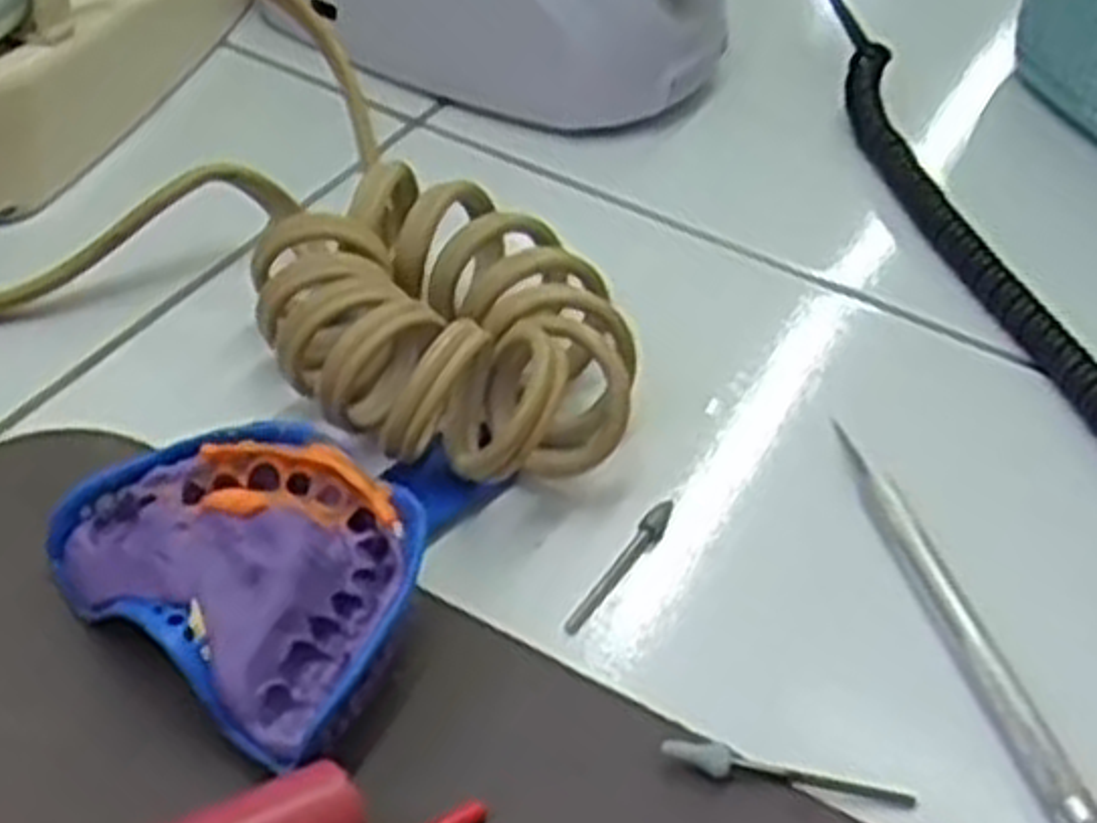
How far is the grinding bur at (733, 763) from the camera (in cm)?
26.4
